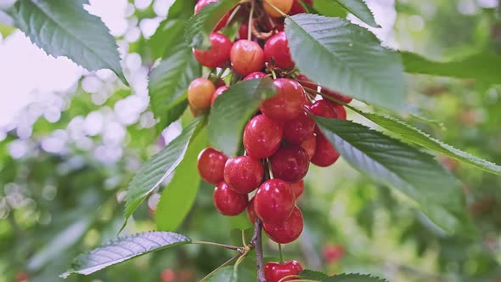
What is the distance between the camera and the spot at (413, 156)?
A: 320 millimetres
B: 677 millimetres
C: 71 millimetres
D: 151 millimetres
A
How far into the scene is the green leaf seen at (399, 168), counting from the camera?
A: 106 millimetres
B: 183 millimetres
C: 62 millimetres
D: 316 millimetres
D
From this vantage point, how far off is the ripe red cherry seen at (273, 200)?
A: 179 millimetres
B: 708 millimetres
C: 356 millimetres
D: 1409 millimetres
C
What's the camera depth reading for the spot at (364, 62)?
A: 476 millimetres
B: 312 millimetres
B
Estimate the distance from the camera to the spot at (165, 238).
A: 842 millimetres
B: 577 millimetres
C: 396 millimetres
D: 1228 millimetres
C
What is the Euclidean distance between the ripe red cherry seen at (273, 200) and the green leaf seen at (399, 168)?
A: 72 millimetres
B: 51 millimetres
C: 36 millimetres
A
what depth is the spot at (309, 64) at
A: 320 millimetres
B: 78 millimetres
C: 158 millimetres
A
